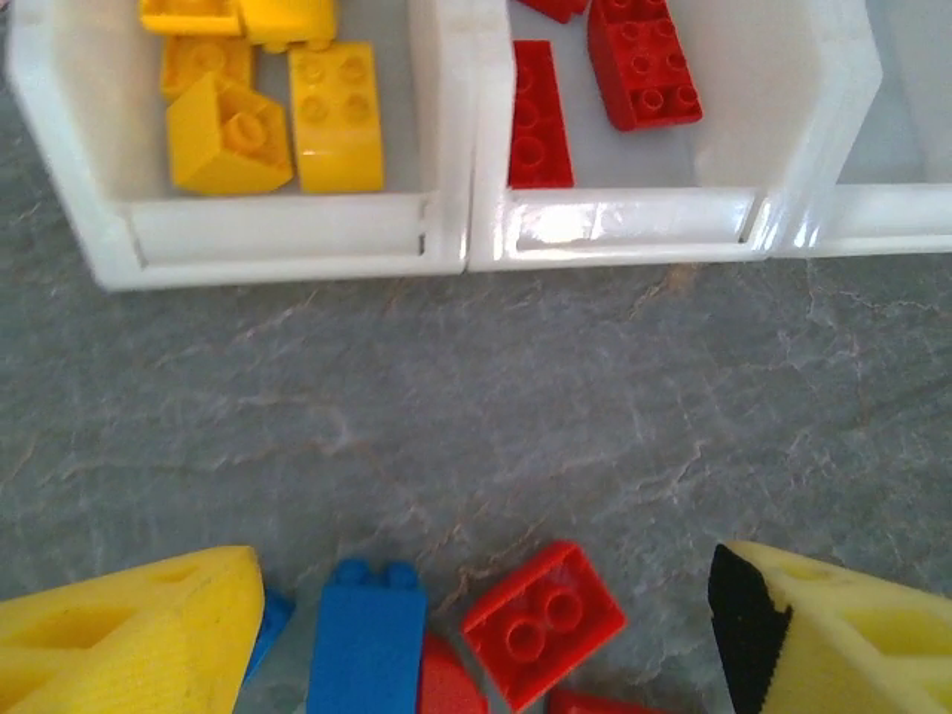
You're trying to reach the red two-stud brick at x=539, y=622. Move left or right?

Right.

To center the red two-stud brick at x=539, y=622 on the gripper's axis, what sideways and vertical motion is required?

Right 21 mm and down 90 mm.

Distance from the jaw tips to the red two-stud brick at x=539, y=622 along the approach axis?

About 66 mm.

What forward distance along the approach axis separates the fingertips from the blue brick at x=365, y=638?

About 51 mm.

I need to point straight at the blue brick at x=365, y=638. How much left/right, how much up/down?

Left 33 mm and down 80 mm.

